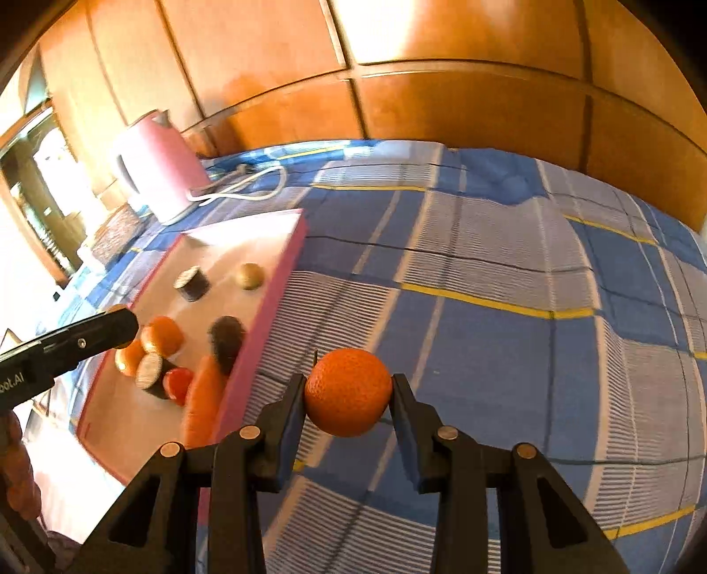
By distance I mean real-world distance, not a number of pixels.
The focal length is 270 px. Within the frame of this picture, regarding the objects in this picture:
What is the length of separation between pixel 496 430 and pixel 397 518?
0.245 feet

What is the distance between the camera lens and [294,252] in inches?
10.20

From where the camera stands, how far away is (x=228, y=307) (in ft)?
0.790

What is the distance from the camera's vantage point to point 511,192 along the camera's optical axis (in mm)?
261

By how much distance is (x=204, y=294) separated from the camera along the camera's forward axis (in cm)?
26.2

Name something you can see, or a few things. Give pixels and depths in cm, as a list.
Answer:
- carrot [201, 402]: 15.2 cm
- orange [348, 391]: 10.0 cm
- blue checked cloth [508, 274]: 20.1 cm
- tray [274, 300]: 21.9 cm

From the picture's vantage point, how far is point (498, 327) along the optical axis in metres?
0.174

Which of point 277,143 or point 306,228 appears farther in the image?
point 277,143

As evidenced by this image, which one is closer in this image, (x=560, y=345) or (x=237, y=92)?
(x=560, y=345)

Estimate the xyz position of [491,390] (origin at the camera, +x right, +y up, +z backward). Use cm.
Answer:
(9.0, -5.1, -14.8)

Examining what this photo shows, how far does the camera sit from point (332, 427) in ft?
0.334

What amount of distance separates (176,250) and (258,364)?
0.767 feet

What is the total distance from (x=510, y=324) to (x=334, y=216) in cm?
22.4

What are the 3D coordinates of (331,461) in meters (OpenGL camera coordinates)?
(-0.010, -0.089, -0.140)

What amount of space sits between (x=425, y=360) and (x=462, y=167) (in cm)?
27.2

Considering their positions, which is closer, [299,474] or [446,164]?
[299,474]

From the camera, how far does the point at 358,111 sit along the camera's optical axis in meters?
0.383

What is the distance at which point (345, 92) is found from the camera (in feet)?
1.170
